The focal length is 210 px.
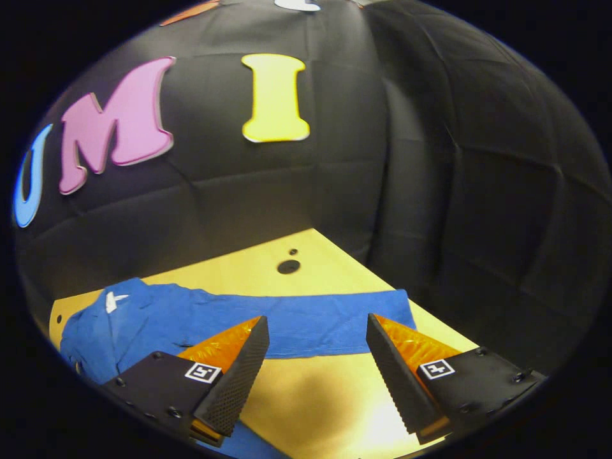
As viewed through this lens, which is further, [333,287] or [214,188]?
[214,188]

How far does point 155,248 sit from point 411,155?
2.603 ft

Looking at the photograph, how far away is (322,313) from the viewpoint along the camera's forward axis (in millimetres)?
293

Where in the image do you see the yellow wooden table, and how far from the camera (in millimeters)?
[312, 267], 412 millimeters

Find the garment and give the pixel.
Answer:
(113, 324)

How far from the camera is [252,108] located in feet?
1.237

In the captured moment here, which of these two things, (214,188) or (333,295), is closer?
(333,295)

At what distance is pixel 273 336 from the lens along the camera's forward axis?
0.257 metres

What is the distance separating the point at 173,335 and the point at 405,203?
70.6 centimetres

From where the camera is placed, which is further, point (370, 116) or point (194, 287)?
point (370, 116)

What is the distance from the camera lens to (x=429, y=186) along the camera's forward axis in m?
0.520

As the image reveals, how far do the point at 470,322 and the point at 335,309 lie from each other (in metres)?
0.534

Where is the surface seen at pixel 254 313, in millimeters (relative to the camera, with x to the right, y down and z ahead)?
(-87, 156, 303)

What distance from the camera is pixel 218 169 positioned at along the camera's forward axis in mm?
414

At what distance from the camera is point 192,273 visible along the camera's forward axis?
429 millimetres

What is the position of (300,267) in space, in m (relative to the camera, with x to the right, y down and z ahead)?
(-0.011, 0.089, 0.417)

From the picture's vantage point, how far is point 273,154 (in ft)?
1.478

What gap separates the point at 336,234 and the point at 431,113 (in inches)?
21.95

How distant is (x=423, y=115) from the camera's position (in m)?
0.465
